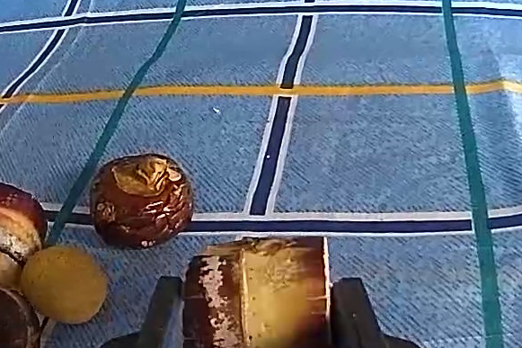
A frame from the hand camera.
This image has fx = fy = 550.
Question: Is the round dark brown fruit located at (141, 199) wider than what fits between fingers that open to 5.5 cm?
a. No
b. Yes
Answer: a.

Question: which direction does the round dark brown fruit located at (141, 199) need to be dragged to reach the small yellow-green fruit located at (61, 280), right or left?
a. left
b. right
Answer: a.

Question: Moving the small yellow-green fruit located at (61, 280) toward the round dark brown fruit located at (141, 199): up or down, as seen in the picture?
a. down
b. up
Answer: b.

